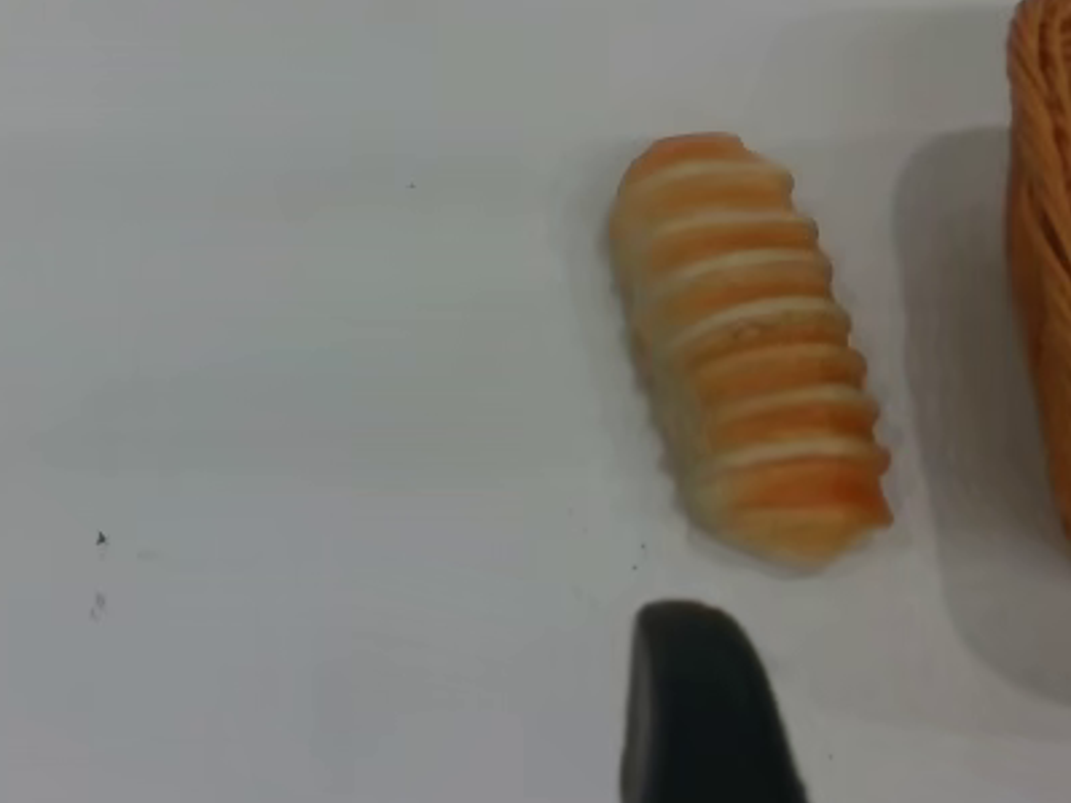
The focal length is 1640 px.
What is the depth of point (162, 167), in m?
0.573
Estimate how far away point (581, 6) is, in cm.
60.6
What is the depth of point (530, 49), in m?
0.597
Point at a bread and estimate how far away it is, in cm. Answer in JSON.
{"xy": [752, 355], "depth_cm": 49.3}
